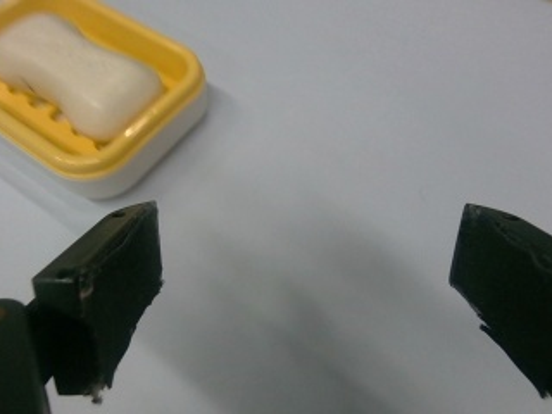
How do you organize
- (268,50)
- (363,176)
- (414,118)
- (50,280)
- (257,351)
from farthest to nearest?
(268,50) → (414,118) → (363,176) → (257,351) → (50,280)

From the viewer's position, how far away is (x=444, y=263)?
0.190 metres

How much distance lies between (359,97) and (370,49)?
0.049m

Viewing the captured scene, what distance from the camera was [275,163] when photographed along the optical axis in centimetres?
21.2

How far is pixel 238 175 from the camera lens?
0.206 meters

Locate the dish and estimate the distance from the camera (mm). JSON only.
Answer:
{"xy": [154, 130], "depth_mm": 179}

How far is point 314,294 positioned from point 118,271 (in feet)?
0.393

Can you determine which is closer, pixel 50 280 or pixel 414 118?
pixel 50 280

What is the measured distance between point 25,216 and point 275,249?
127 millimetres

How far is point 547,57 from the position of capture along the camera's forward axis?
274mm

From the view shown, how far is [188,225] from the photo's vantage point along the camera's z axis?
0.190 metres

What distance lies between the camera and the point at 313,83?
245 mm

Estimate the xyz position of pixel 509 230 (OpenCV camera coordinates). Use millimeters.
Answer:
(47, 5, 76)

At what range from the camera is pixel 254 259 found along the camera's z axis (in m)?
0.184

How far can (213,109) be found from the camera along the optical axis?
8.96 inches

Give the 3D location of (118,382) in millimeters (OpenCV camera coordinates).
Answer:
(-66, 73, 154)

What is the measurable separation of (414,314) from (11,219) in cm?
20.3
